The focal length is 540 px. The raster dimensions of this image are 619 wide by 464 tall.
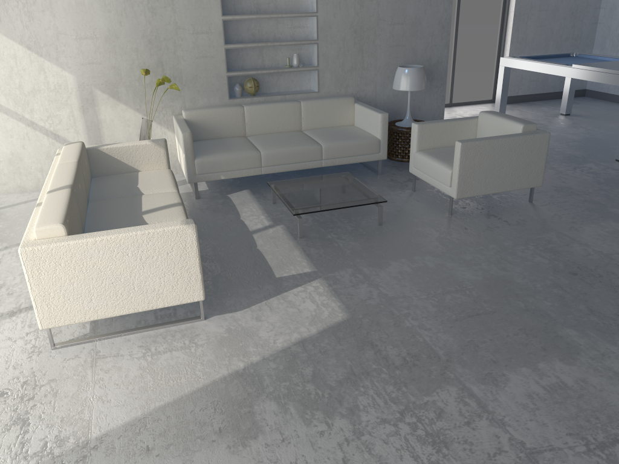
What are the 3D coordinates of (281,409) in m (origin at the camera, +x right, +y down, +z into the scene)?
(-0.12, 0.75, 2.28)

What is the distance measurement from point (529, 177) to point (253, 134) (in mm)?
2536

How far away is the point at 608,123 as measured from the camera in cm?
686

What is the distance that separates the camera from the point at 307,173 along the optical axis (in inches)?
207

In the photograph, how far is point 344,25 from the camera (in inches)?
210

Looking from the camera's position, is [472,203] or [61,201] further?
[472,203]

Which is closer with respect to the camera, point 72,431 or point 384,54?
point 72,431

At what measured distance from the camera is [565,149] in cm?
581

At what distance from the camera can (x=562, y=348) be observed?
8.57 feet

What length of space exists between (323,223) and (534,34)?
5.72 m

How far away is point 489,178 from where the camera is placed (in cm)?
409

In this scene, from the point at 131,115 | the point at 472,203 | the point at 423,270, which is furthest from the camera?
the point at 131,115

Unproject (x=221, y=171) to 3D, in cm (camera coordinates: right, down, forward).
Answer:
(-76, -52, 463)

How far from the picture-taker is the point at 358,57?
5.50 meters

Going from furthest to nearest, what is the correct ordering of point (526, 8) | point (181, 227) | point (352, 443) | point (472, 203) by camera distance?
point (526, 8) > point (472, 203) > point (181, 227) > point (352, 443)

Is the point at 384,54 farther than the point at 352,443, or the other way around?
the point at 384,54

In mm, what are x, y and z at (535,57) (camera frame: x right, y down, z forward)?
(2863, -2213, 6779)

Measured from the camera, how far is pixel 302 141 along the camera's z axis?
194 inches

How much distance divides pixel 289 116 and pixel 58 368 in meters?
3.38

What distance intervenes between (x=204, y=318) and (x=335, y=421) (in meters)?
1.03

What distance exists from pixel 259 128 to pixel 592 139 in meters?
3.87

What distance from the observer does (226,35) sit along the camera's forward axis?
522 centimetres

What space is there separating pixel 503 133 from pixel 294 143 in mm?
1778
